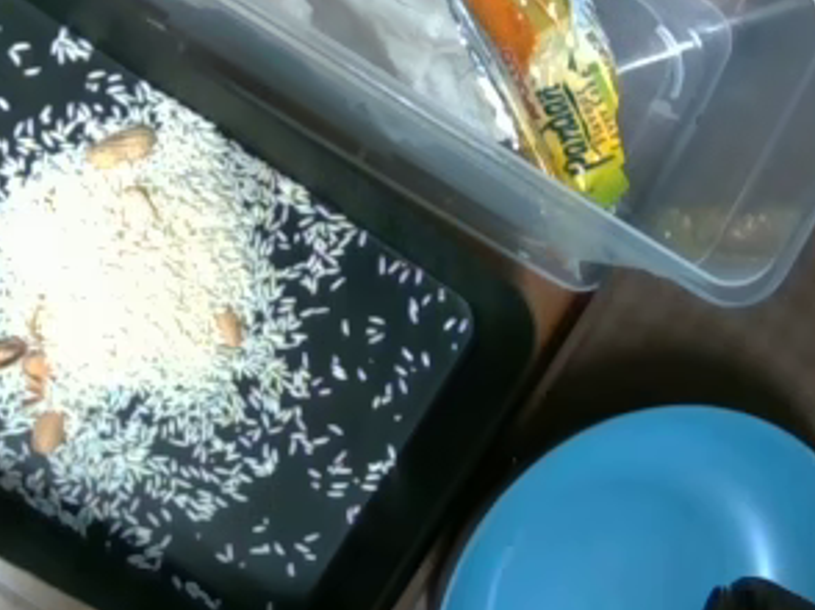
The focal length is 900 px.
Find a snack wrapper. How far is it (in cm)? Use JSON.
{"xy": [522, 6], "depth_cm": 33.9}
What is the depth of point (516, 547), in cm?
39.1
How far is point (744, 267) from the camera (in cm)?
29.8
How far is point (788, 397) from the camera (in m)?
0.417
